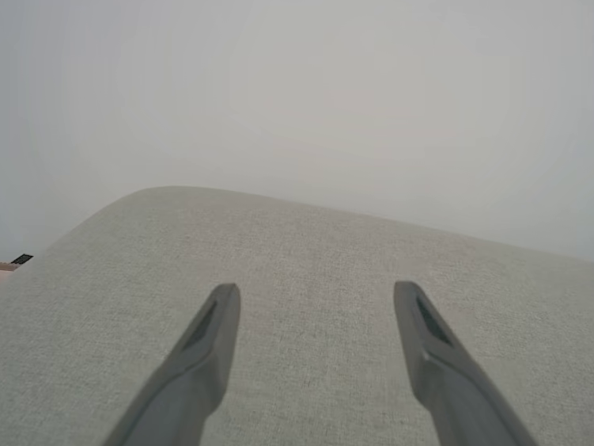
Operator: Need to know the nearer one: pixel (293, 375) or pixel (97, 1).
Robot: Pixel (293, 375).
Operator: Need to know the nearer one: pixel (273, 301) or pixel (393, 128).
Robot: Pixel (273, 301).
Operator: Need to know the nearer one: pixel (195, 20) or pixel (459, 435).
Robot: Pixel (459, 435).
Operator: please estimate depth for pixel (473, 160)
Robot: ~0.607m.
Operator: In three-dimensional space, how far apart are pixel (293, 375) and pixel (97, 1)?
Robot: ~0.629m.
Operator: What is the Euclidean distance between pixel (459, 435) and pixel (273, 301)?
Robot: ~0.250m.
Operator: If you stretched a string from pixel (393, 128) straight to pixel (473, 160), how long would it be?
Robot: ~0.138m.
